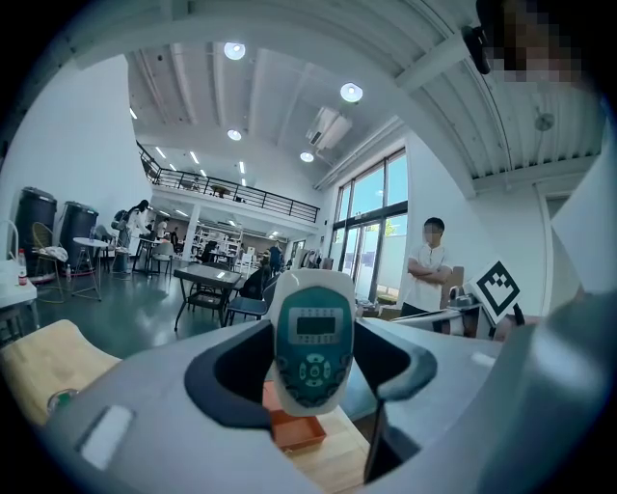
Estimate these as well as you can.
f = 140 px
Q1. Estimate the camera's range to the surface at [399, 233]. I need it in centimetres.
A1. I'd say 307.7 cm.

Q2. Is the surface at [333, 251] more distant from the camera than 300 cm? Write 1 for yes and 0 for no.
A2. 1

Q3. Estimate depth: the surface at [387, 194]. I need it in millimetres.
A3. About 3557 mm.

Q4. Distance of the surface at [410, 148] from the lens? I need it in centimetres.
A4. It's about 257.9 cm away.

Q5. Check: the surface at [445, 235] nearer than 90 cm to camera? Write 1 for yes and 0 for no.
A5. 0

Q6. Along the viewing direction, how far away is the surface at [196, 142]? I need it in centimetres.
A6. Close to 425.7 cm.

